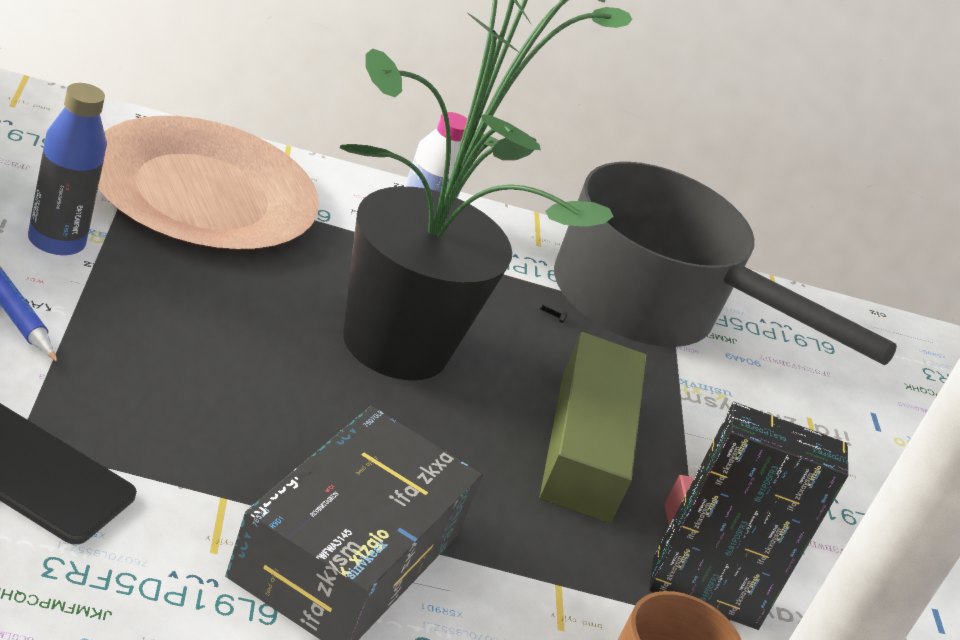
Q1. Pick the nearer of the block at <595, 428> and the box at <352, 527>.
A1. the box

Q2. Looking at the block at <595, 428>, how wide is it?
A2. about 0.07 m

Q3. camera to the plate distance pls
A3. about 1.52 m

